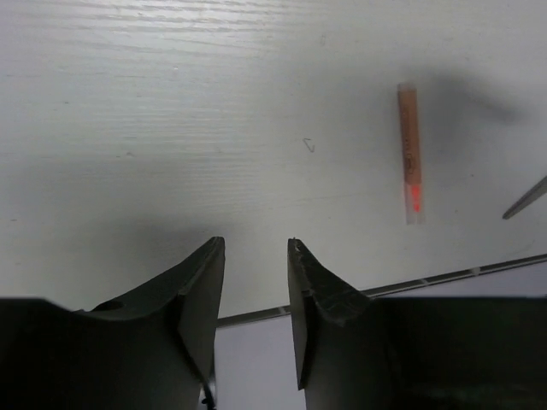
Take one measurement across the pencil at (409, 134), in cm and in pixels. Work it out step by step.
Real size ≈ 12.0 cm
Opposite edges: (406, 83), (415, 223)
Apparent size = √((415 - 406)² + (223 - 83)²) = 140 px
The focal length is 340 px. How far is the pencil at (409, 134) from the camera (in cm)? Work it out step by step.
Depth = focal length · real size / apparent size = 340 · 12.0 / 140 = 29.1 cm
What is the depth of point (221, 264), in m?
0.150
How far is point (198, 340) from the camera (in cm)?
10.2
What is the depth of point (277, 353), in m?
0.294
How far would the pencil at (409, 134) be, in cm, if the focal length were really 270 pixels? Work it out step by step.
Depth = focal length · real size / apparent size = 270 · 12.0 / 140 = 23.1 cm
